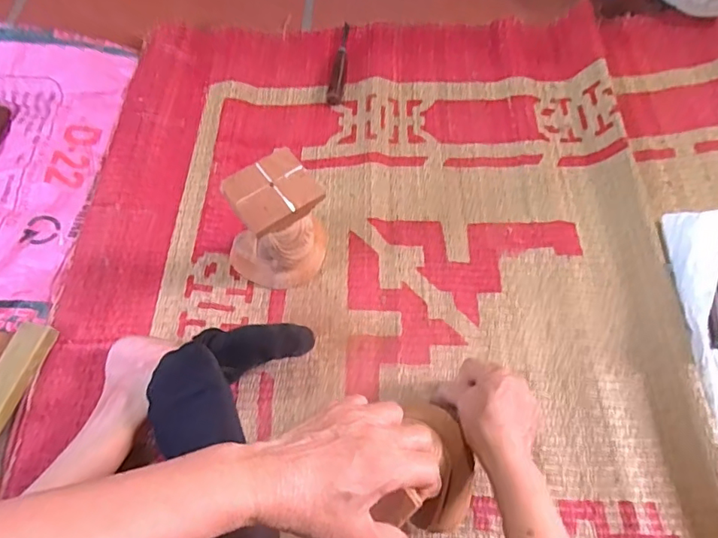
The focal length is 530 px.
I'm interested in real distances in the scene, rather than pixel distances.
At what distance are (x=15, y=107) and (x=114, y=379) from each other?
0.48 meters

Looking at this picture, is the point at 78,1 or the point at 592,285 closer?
the point at 592,285

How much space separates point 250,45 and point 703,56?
2.221 ft

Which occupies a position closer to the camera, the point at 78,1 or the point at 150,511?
the point at 150,511

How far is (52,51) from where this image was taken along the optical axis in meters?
0.77

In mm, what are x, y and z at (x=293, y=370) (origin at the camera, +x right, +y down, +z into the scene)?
(-73, 114, 594)

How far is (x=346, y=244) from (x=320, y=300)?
8.2 centimetres

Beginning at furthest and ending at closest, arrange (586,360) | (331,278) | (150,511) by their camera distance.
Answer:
(331,278)
(586,360)
(150,511)

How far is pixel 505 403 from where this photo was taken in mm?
465

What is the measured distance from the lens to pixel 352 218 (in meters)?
0.68

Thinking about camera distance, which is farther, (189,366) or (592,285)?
(592,285)

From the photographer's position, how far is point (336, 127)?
760 mm

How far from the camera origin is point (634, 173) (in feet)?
2.19

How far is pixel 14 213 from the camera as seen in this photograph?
0.69 meters

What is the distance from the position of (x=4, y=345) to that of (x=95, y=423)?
0.19 metres

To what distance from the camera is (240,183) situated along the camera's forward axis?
0.50 m

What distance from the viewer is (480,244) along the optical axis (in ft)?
2.17

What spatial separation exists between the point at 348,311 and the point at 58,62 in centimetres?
57.0

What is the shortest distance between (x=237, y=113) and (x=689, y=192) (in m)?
0.61

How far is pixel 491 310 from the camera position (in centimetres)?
62.1

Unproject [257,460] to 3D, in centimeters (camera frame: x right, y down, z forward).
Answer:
(-6.1, 11.4, 31.7)

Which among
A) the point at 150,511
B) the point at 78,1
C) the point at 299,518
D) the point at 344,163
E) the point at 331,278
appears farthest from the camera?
the point at 78,1

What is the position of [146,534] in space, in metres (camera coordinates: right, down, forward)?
(-0.109, 0.137, 0.272)
